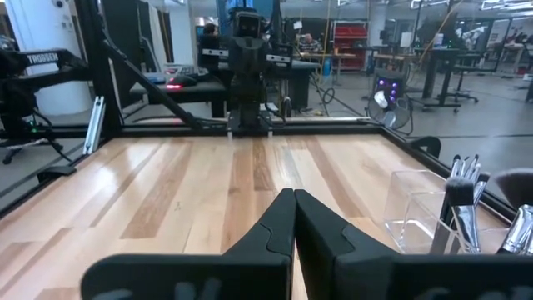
> What direction, left or right, puts the gripper in line with the brush at (460, 186)? Tell me briefly.
Right, I think.
> How much more must the gripper move forward for its fingers to be level with the brush at (460, 186) (mm)? Tell me briefly.
118 mm.
